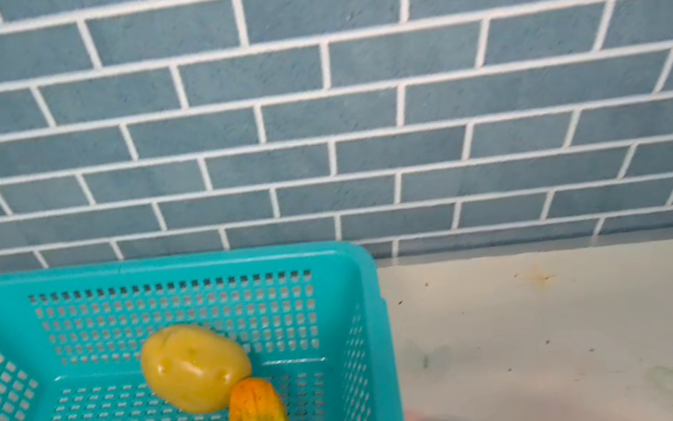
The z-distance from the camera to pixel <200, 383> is 13.9 in.
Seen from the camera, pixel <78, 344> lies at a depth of 16.2 in.
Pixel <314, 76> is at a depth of 16.8 in.
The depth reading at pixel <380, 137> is 18.3 in.
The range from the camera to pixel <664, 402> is 15.0 in.
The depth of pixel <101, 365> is 16.6 in.
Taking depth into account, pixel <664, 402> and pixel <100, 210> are 21.3 in apart.
